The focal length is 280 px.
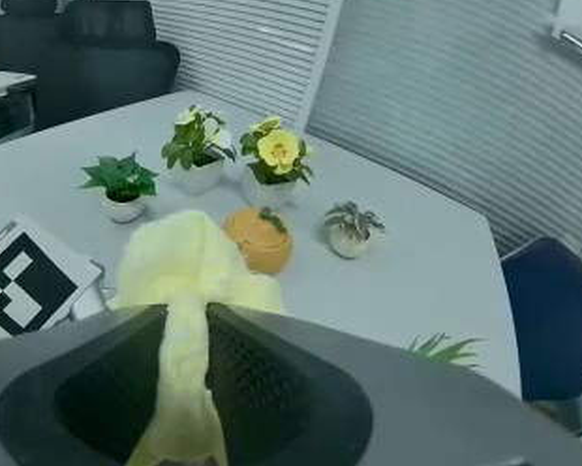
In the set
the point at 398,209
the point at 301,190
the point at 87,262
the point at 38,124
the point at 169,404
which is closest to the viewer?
the point at 169,404

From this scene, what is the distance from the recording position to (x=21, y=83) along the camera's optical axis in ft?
1.87

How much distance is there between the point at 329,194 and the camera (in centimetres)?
61.2

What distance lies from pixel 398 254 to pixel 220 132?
379mm

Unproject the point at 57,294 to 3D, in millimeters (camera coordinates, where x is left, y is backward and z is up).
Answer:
(138, -138, -47)

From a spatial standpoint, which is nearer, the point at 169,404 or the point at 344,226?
the point at 169,404

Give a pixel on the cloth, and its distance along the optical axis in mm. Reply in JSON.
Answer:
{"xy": [186, 305], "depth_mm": 109}

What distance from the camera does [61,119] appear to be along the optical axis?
2.413ft

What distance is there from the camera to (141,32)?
0.67 metres

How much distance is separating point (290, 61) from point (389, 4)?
31.1 cm

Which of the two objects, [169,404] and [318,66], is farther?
[318,66]

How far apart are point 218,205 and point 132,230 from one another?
0.16 meters

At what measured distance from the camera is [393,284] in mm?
480

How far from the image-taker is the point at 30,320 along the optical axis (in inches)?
4.91

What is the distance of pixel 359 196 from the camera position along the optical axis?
2.113ft

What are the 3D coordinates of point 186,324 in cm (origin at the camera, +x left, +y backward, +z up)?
(3.8, -10.6, -3.7)

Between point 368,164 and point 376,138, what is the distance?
90 millimetres

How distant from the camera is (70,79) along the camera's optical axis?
0.68 m
